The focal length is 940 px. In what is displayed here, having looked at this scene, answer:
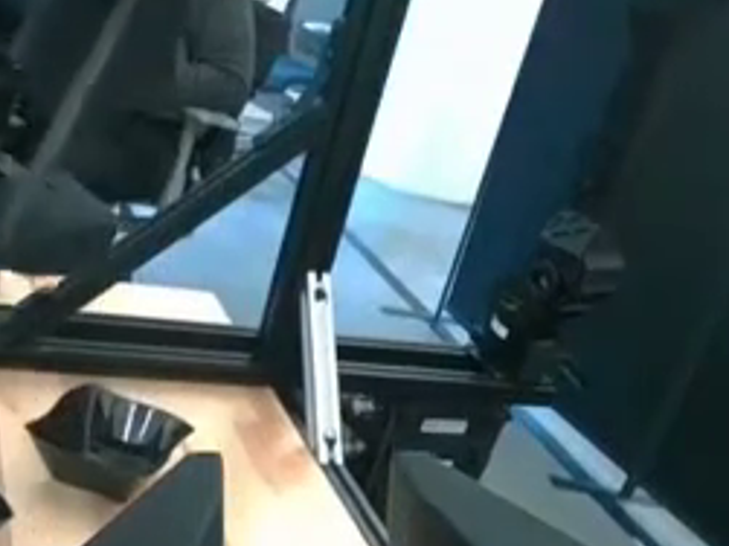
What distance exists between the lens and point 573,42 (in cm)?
299.0

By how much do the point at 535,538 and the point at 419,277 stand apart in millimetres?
3523

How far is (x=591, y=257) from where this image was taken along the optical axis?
827 mm

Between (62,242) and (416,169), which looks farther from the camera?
(416,169)

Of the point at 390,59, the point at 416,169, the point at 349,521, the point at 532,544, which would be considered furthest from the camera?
the point at 416,169

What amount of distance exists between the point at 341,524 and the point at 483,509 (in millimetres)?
559

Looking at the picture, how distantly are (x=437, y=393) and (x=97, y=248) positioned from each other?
483 millimetres

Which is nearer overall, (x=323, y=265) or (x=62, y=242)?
(x=62, y=242)

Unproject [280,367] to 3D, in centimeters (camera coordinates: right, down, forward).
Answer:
(-7.2, 7.9, 77.7)

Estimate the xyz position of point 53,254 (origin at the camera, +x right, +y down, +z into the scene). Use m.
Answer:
(-0.134, -0.008, 0.393)

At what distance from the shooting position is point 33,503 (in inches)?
21.44

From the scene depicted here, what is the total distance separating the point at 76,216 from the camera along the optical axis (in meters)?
0.403

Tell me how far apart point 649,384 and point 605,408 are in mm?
171

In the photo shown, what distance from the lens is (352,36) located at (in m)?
0.719

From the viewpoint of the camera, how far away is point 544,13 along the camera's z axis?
3.108 metres

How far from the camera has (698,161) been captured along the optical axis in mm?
2522

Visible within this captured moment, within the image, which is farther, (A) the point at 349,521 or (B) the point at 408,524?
(A) the point at 349,521

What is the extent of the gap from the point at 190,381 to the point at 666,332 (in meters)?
2.050

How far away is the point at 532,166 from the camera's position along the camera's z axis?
312.4 centimetres

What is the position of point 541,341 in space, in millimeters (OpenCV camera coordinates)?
(157, 64, 888)

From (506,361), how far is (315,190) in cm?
27.6

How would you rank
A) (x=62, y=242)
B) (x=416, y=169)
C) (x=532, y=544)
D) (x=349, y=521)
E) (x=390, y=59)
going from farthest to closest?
(x=416, y=169)
(x=390, y=59)
(x=349, y=521)
(x=62, y=242)
(x=532, y=544)

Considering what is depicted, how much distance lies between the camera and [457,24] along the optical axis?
12.297 ft
